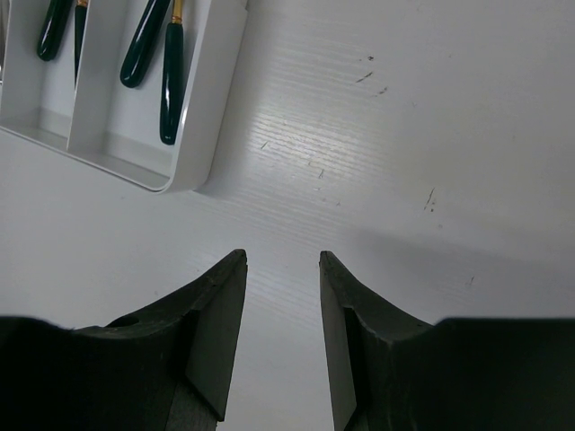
**gap between jaw tips and the white tray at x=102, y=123? (Unit: inches) Digits only.**
9.0

